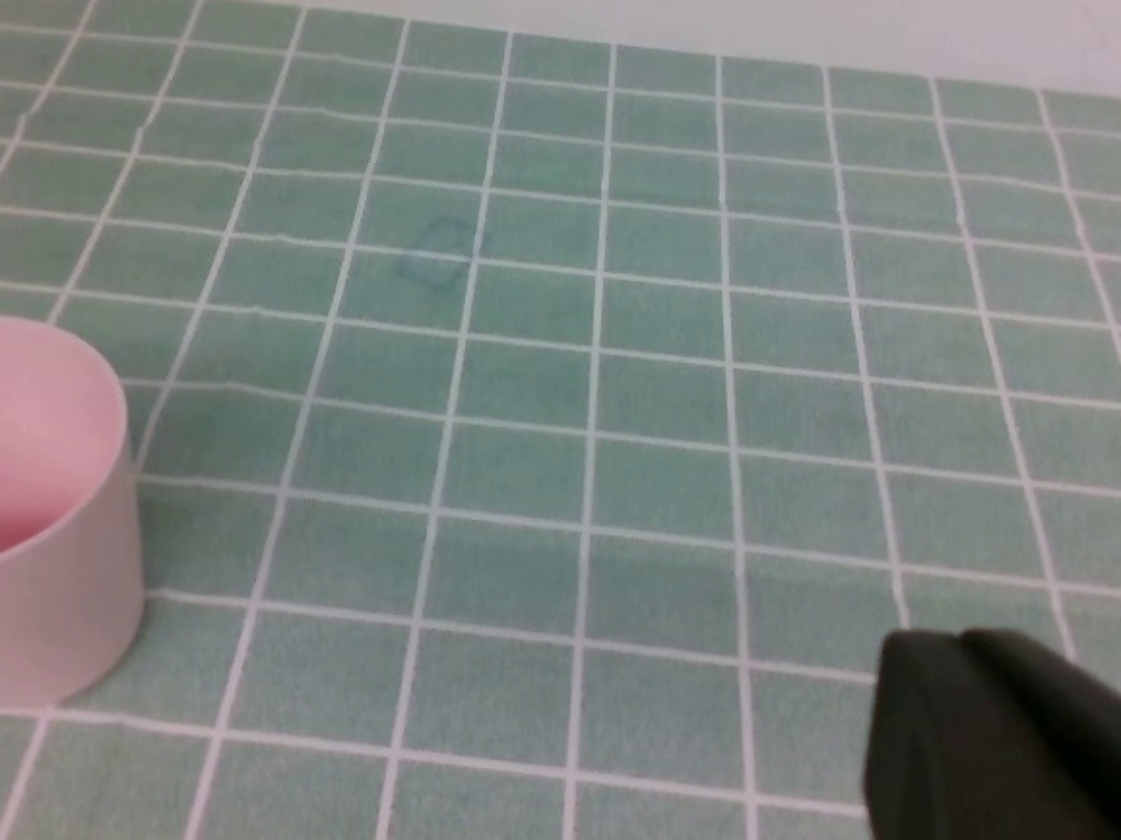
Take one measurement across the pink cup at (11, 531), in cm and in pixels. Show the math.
Actual span ≈ 10.9 cm
Endpoints: (11, 319), (11, 705)
Span in pixels = 705 - 319 = 386 px
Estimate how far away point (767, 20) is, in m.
0.57
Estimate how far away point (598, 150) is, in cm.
52.8
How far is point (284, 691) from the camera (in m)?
0.35
